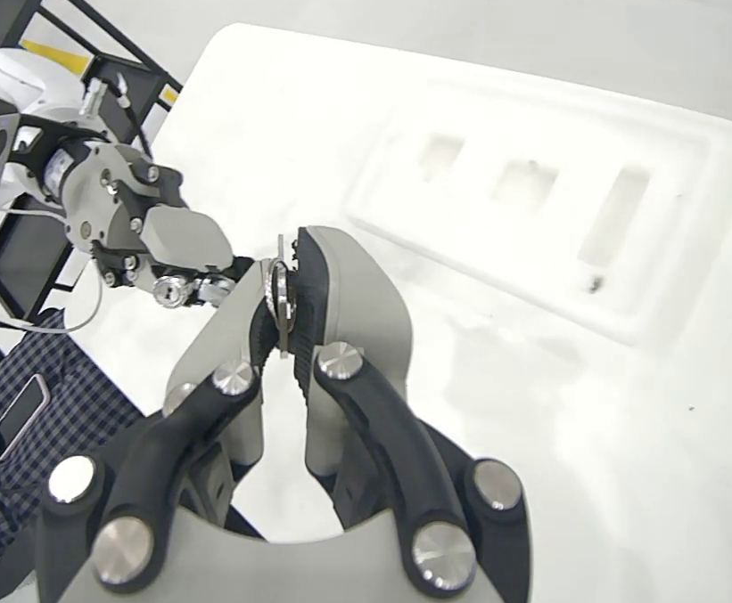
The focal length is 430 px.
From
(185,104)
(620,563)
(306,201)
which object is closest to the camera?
(620,563)

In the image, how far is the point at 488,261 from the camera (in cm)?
44.1

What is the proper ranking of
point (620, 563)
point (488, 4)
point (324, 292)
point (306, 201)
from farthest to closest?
point (488, 4)
point (306, 201)
point (620, 563)
point (324, 292)

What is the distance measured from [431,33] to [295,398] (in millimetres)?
1193

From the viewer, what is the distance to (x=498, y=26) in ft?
3.812

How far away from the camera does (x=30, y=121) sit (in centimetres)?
23.3

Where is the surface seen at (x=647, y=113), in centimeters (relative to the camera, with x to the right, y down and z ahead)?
(26.9, -17.9, 41.7)

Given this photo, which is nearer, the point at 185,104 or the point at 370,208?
the point at 370,208

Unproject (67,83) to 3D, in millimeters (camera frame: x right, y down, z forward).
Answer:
(-244, -177, 293)

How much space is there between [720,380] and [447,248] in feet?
0.849

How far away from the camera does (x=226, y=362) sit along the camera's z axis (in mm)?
88

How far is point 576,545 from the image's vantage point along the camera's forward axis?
0.406 meters

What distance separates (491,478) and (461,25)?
55.84 inches

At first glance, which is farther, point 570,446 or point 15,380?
point 15,380

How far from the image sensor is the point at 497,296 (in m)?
0.458

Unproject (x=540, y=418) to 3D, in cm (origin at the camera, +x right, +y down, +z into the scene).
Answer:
(16.1, 11.0, 43.0)

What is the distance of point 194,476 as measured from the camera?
0.072 meters

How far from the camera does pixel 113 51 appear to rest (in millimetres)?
1590

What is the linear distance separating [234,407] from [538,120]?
469 mm

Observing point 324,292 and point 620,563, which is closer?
point 324,292

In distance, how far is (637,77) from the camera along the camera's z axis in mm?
1039

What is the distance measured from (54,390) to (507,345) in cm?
77.0
